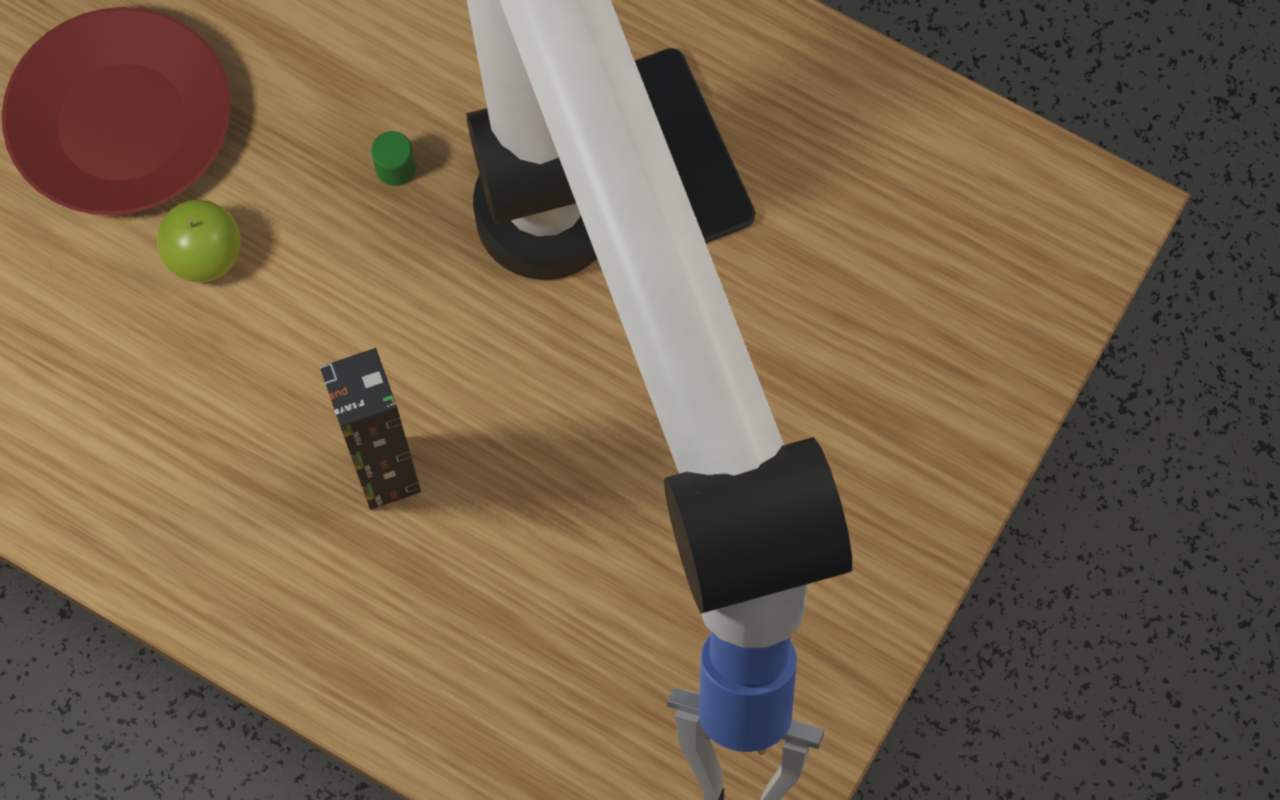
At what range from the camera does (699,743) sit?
1.571m

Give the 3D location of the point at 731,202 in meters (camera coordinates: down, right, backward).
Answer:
(-0.145, 0.067, -1.878)

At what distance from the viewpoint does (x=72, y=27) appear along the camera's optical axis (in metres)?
1.908

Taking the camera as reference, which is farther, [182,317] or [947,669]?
[947,669]

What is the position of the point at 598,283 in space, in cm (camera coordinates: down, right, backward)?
(-8.5, -3.0, -186.6)

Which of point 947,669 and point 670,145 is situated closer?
point 670,145

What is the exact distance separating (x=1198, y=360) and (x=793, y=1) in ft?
2.461

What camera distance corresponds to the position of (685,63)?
1.914m

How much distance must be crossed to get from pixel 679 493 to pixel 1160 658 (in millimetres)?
1128

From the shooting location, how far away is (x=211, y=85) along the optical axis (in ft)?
6.225

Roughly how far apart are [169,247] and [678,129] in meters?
0.382

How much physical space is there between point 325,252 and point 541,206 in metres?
0.199

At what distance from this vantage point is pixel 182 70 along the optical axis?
75.23 inches

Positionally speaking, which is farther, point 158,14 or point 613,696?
point 158,14

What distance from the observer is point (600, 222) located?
1.441 meters

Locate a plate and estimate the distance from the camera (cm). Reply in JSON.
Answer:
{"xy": [116, 111], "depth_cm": 190.6}

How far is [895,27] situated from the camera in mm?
2612

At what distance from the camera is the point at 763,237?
1.878 metres
